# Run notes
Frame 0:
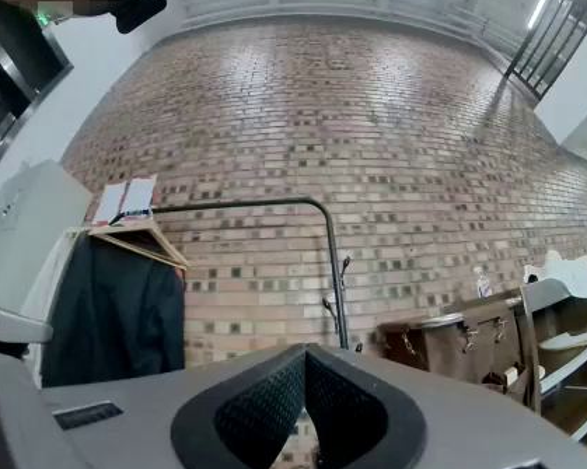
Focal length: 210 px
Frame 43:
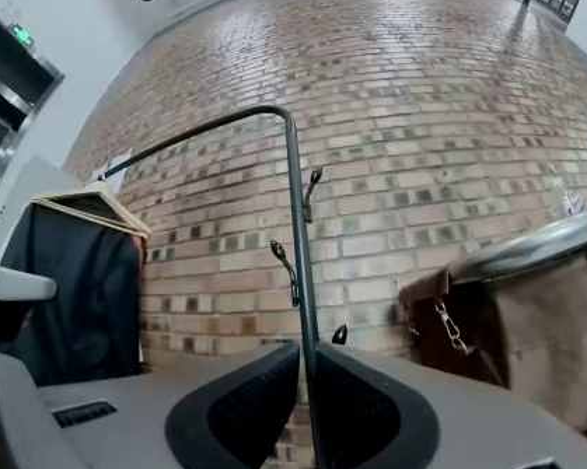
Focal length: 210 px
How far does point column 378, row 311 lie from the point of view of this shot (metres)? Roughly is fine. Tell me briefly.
Roughly 0.5 m from the viewpoint.
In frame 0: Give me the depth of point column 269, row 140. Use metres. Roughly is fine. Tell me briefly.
It's 1.3 m away.
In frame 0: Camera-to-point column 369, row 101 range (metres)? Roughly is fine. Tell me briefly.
Depth: 1.4 m.
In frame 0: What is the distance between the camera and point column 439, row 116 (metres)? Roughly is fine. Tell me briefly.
The depth is 1.4 m.
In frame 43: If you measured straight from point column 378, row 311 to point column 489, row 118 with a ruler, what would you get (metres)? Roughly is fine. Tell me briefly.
It's about 0.9 m.
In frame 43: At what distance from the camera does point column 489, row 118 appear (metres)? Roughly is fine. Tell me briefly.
0.6 m, roughly.
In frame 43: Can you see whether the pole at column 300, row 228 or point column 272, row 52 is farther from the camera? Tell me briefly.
My answer is point column 272, row 52.
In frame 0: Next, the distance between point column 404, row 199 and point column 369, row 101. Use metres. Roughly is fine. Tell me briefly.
That's roughly 0.9 m.
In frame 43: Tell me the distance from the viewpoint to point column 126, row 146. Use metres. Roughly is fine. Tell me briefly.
Around 1.1 m.
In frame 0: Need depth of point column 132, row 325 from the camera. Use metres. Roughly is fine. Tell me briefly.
It's about 0.6 m away.
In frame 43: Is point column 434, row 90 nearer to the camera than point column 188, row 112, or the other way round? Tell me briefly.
point column 434, row 90
